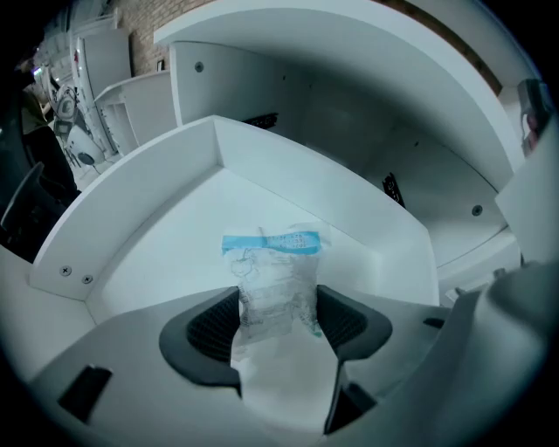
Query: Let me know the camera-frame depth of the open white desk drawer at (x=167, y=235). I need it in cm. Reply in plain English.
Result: Roughly 12.8 centimeters from the viewpoint.
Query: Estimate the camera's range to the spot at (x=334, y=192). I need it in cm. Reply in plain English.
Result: Depth: 14.8 centimeters.
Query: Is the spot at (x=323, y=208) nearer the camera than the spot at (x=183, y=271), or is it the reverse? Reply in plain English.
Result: That's the spot at (x=183, y=271).
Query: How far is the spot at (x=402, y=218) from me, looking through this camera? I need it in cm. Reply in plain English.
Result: Maybe 12.2 centimeters.
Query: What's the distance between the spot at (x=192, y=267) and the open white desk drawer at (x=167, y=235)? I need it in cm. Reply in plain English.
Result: They're about 5.3 centimeters apart.
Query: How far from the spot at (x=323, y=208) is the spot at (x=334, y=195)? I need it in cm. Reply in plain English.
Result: 2.4 centimeters
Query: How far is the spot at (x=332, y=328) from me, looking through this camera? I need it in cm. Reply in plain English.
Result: Around 6.8 centimeters.
